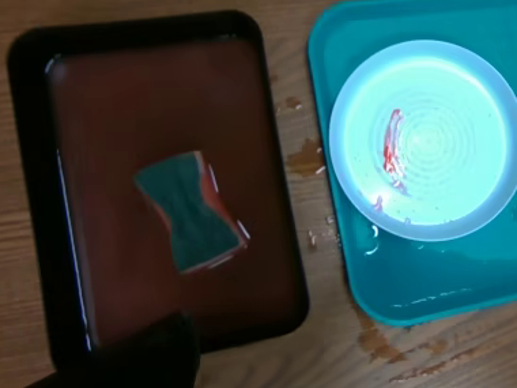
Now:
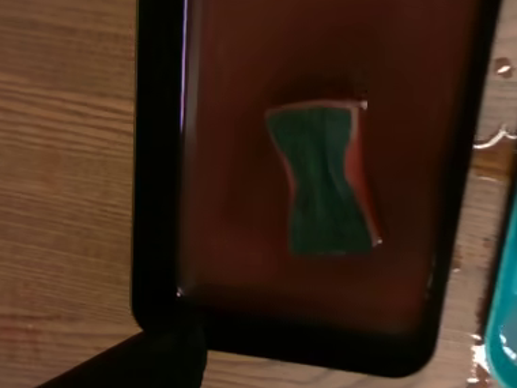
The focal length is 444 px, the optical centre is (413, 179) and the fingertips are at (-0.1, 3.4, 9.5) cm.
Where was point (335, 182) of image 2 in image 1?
[198, 207]
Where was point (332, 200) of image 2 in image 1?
[200, 220]
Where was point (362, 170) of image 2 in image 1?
[216, 195]
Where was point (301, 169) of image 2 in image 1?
[170, 206]
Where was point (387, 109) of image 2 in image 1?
[223, 152]
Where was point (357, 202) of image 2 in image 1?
[219, 216]
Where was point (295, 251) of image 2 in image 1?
[183, 267]
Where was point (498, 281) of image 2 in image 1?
[343, 243]
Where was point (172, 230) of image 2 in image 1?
[77, 298]
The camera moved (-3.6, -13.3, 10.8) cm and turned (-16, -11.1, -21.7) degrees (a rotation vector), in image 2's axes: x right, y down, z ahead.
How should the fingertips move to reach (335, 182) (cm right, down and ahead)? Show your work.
Same point in image 1: (198, 207)
Lens distortion: small
Corrected for the turn = (198, 207) rotated by (16, 11.1, 21.7) degrees = (316, 22)
Disparity in y = 22 - 182 = -160 px
Pixels from centre = 22 - 179 = -157 px
Depth = (focal length * move down - pixels from centre * move ahead) / disparity = (444 * (-13.3) - (-157) * 10.8) / (-160) = (-5905.2 - (-1695.6)) / (-160) = -4209.6 / (-160) = 26.3 cm
Right of the camera = (x - centre x) * depth / focal length = (335 - 413) * 26.3 / 444 = -4.6 cm
Down from the camera = (y - centre y) * depth / focal length = (182 - 179) * 26.3 / 444 = 0.2 cm
From the fingertips = (right, down, depth) - fingertips = (-4.6, 0.2, 26.3) - (-0.1, 3.4, 9.5) = (-4.5, -3.2, 16.8) cm
Is that point where the fingertips would close? no
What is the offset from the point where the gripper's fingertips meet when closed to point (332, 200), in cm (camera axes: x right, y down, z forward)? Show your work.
Same point in image 1: (200, 220)
Lens distortion: small
Corrected for the turn = (200, 220) rotated by (16, 11.1, 21.7) degrees = (314, 35)
Disparity in y = 35 - 200 = -165 px
Pixels from centre = 35 - 179 = -144 px
Depth = (focal length * move down - pixels from centre * move ahead) / disparity = (444 * (-13.3) - (-144) * 10.8) / (-165) = (-5905.2 - (-1555.2)) / (-165) = -4350 / (-165) = 26.4 cm
Right of the camera = (x - centre x) * depth / focal length = (332 - 413) * 26.4 / 444 = -4.8 cm
Down from the camera = (y - centre y) * depth / focal length = (200 - 179) * 26.4 / 444 = 1.2 cm
From the fingertips = (right, down, depth) - fingertips = (-4.8, 1.2, 26.4) - (-0.1, 3.4, 9.5) = (-4.7, -2.2, 16.9) cm
Is that point where the fingertips would close? no
